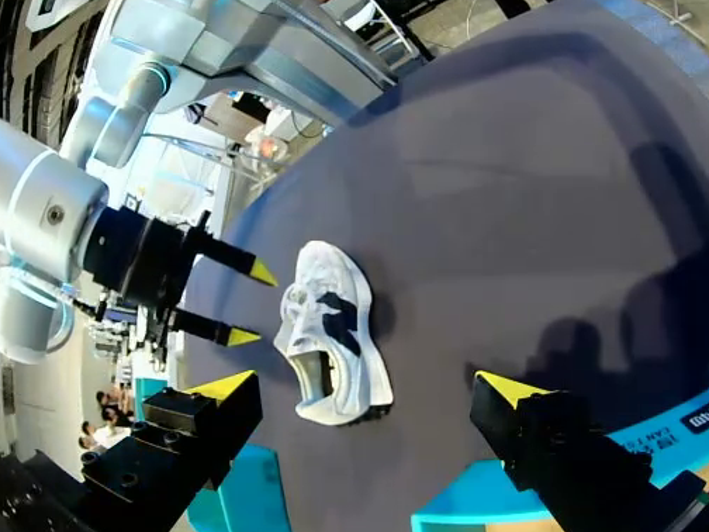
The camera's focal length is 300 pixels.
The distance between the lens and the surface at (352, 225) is 0.502 metres.
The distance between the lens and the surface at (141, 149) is 2.746 metres.
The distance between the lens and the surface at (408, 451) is 0.335 metres.
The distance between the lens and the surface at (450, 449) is 0.298 metres.
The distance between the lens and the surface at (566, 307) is 0.253 metres.
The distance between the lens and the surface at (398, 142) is 0.472 metres.
